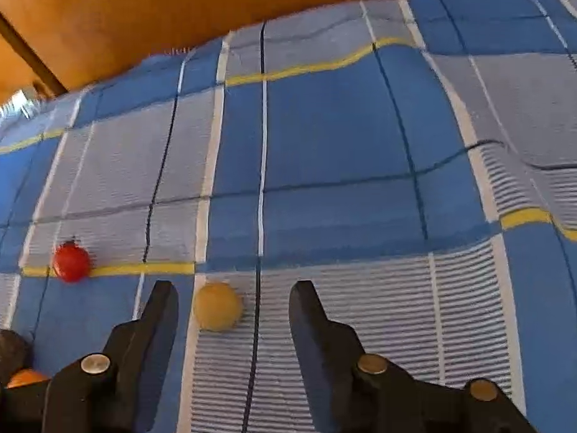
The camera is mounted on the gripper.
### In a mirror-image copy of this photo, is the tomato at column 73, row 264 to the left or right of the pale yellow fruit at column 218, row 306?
right

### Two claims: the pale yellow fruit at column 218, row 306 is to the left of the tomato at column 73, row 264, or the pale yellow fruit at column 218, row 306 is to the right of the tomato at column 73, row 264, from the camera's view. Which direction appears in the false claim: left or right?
left

